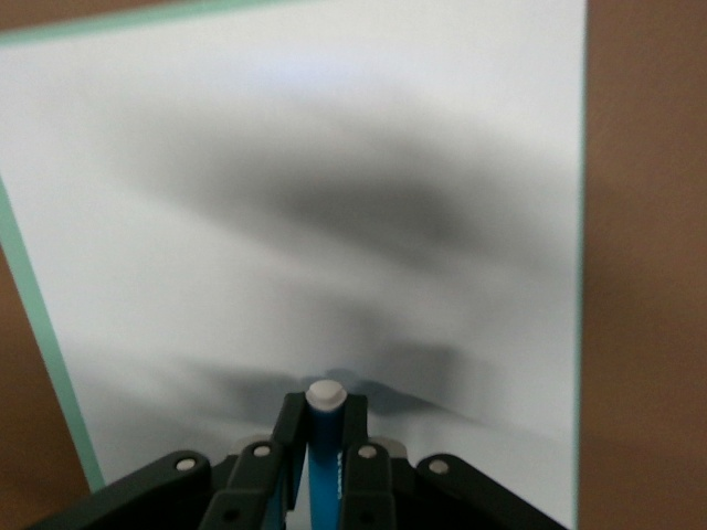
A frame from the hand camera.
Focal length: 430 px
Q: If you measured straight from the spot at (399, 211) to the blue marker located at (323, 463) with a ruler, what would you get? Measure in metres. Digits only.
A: 0.095
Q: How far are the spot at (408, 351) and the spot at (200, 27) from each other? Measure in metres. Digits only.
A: 0.138
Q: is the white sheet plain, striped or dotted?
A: plain
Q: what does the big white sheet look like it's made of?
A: paper, by the look of it
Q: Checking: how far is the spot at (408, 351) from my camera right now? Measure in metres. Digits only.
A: 0.169
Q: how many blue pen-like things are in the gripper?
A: just one
